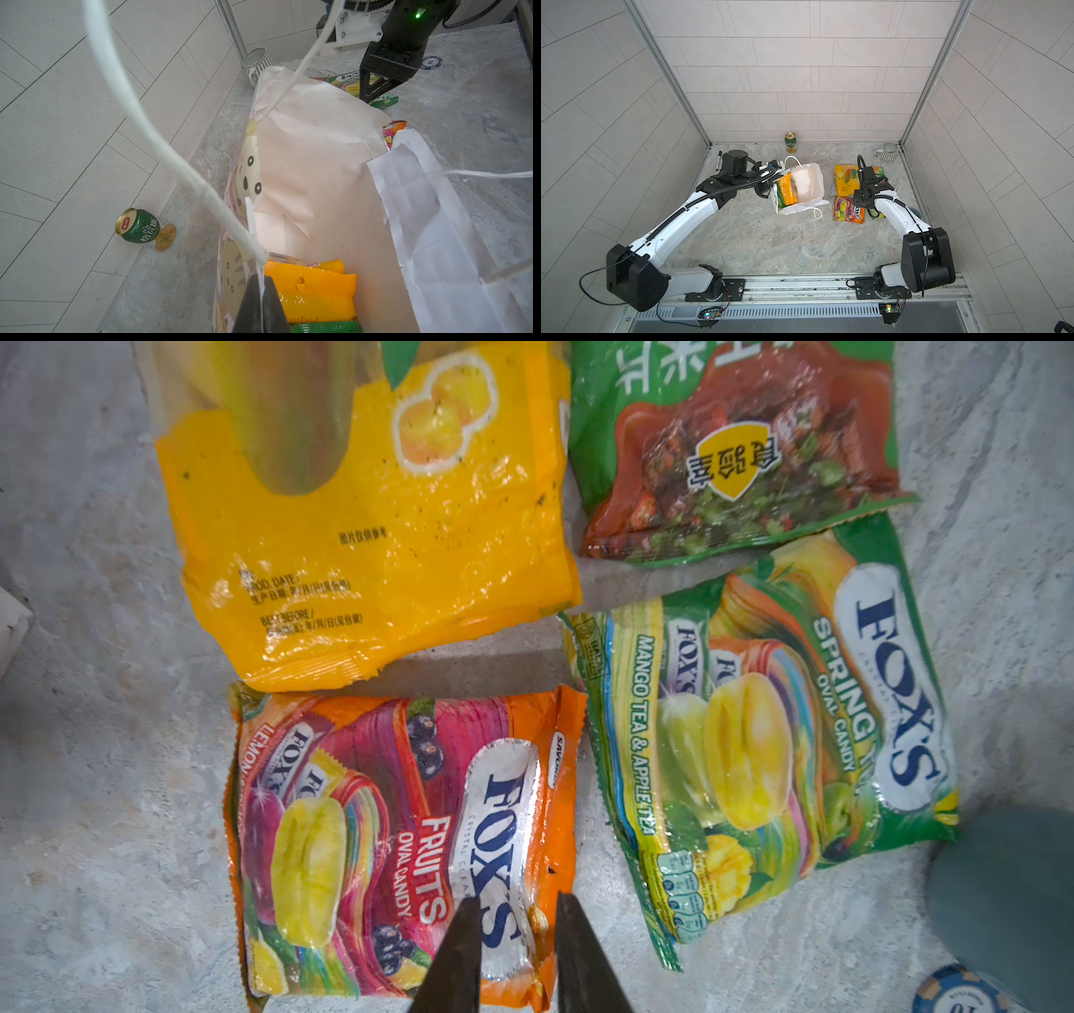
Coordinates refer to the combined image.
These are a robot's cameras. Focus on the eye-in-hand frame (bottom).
I want to touch the yellow packet at (372, 532). How should I move, in my own frame? Report lengths in mm. Answer: 47 mm left; 78 mm up; 75 mm forward
Tell me whether the green-and-red packet at (739, 446) is left or right of the end effector. Answer: right
Determine if the end effector, advanced 60 mm along its pointing direction, would still be short of the green-and-red packet at (739, 446). Answer: yes
Work out whether, in its camera frame, the gripper shifts up or down to point straight at the green-and-red packet at (739, 446). Answer: up
